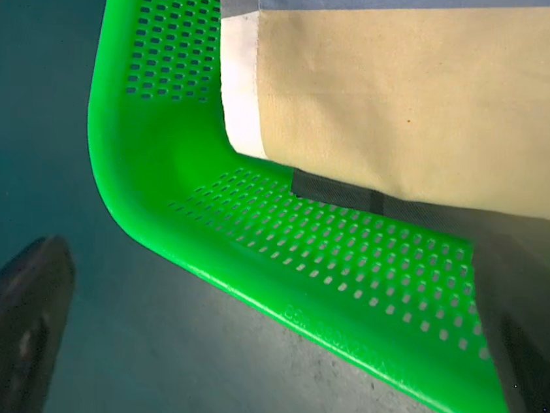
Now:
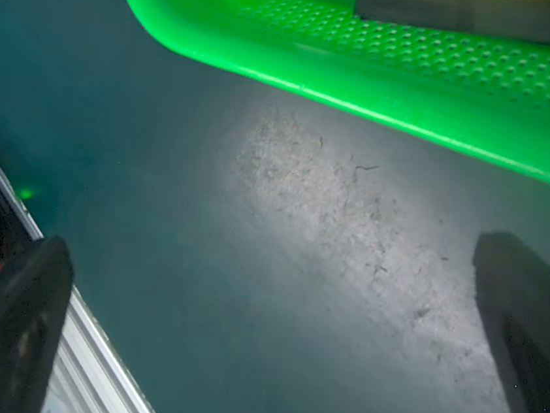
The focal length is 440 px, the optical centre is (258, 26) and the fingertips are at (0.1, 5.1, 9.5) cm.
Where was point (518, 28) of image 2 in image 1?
[415, 217]
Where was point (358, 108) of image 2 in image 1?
[271, 312]
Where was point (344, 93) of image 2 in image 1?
[261, 297]
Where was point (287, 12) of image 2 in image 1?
[235, 190]
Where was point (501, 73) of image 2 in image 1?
[394, 271]
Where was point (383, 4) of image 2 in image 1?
[312, 185]
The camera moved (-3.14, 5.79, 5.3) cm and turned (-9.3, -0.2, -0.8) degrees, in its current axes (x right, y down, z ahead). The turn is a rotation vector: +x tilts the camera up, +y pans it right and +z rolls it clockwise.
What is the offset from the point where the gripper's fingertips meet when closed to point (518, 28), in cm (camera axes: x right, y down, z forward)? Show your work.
Same point in image 1: (415, 217)
Lens distortion: small, but non-square pixels can throw off triangulation
Depth by eye ≈ 20.0 cm
Right of the camera = (x - centre x) × depth / focal length = (518 - 258) × 20.0 / 440 = 11.8 cm
Down from the camera = (y - centre y) × depth / focal length = (28 - 26) × 20.0 / 440 = 0.1 cm
Offset = (right, down, depth) - fingertips = (11.8, 0.1, 20.0) - (0.1, 5.1, 9.5) = (11.7, -5.0, 10.5) cm
Would the fingertips close on that exact spot? no
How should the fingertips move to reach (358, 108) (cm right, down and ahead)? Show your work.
Same point in image 1: (271, 312)
Lens distortion: small, but non-square pixels can throw off triangulation
Depth by eye ≈ 16.1 cm
Right of the camera ≈ 3.7 cm
Down from the camera ≈ 2.8 cm
Offset = (right, down, depth) - fingertips = (3.7, 2.8, 16.1) - (0.1, 5.1, 9.5) = (3.6, -2.3, 6.6) cm
Would the fingertips close on that exact spot? no
